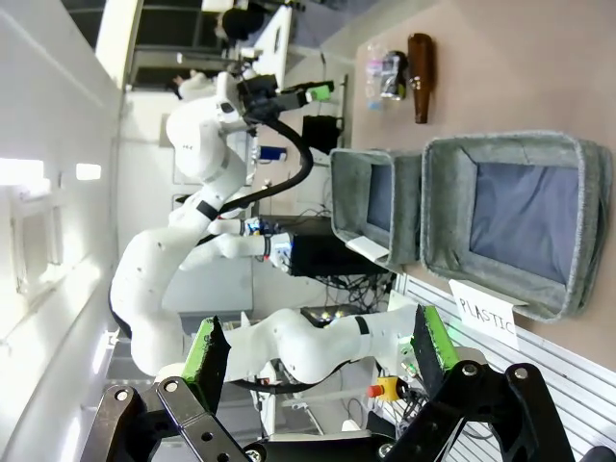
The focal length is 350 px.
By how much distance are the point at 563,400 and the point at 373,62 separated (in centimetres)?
84.5

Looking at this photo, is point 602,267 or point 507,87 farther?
point 507,87

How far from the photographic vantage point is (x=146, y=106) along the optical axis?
472.0 cm

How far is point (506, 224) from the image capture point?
0.49 meters

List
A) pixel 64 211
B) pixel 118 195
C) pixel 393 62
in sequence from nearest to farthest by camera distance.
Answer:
pixel 393 62 < pixel 64 211 < pixel 118 195

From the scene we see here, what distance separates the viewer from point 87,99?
3128 mm

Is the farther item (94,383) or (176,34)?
(176,34)

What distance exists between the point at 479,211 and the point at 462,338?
14.19 inches

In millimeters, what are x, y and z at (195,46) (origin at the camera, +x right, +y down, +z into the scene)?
(-1650, -2793, 4447)

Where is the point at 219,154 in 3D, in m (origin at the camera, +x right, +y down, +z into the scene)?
(-0.169, -0.158, 0.646)

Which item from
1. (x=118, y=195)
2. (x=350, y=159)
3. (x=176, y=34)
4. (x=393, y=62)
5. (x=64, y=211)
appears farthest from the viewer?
(x=118, y=195)

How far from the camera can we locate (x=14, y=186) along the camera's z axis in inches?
71.15

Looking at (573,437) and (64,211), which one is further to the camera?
(64,211)

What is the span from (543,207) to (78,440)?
11.843 feet

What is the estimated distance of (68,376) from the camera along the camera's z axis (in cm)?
247.6

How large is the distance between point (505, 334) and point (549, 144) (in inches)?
10.56

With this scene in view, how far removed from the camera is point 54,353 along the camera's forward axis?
219.9cm

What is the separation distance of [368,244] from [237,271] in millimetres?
4176

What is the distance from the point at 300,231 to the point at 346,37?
1.88 m

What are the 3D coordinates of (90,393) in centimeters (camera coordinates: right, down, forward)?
(-230.9, 165.6, 296.5)

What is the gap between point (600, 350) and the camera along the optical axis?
12.90 inches

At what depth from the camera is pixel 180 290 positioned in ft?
15.04

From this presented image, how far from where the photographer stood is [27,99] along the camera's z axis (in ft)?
6.03
